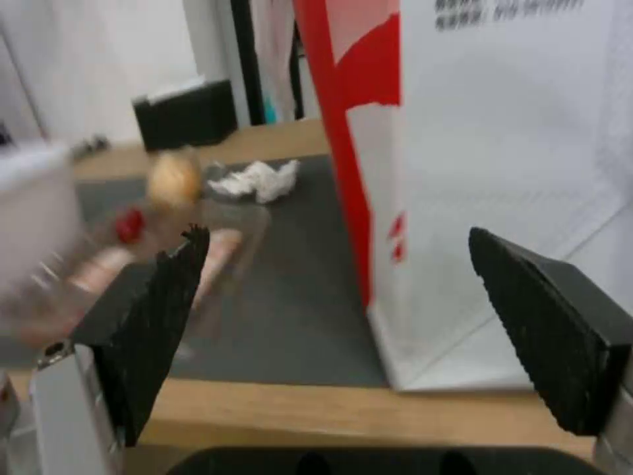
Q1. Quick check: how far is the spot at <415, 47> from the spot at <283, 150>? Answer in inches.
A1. 20.6

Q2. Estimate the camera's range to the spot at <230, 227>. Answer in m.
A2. 0.409

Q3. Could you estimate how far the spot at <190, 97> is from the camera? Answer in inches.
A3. 27.8

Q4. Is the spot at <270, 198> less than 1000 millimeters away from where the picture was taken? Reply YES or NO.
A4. YES

